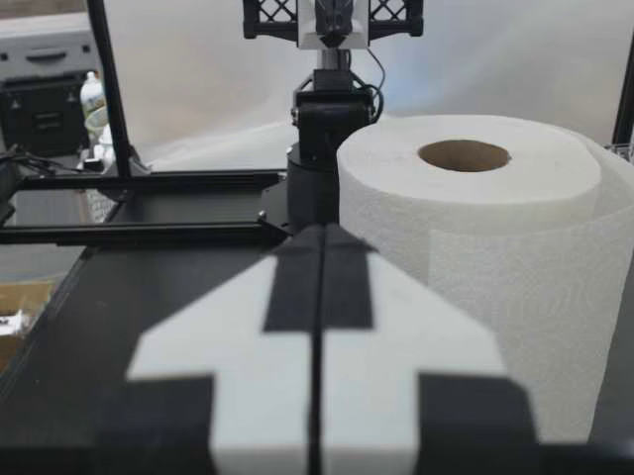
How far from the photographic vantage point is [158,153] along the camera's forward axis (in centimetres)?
109.5

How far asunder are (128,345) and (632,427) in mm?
462

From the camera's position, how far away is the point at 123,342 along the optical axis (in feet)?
2.071

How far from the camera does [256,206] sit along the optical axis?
931 mm

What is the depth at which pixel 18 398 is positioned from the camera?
0.562 meters

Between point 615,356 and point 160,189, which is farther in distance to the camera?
point 160,189

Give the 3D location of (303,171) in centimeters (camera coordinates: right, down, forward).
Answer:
(-1.3, -9.7, 81.8)

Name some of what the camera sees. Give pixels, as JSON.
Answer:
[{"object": "roll", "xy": [485, 268]}]

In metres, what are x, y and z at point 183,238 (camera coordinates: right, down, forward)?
(-0.171, -0.010, 0.831)

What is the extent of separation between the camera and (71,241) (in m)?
0.848

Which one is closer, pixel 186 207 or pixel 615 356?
pixel 615 356

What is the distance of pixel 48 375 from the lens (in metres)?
0.589

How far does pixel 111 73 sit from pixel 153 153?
0.566 feet

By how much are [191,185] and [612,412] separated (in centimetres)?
69.1

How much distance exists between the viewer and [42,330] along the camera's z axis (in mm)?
655

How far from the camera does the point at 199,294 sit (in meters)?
0.711

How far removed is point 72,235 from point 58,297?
0.152 m
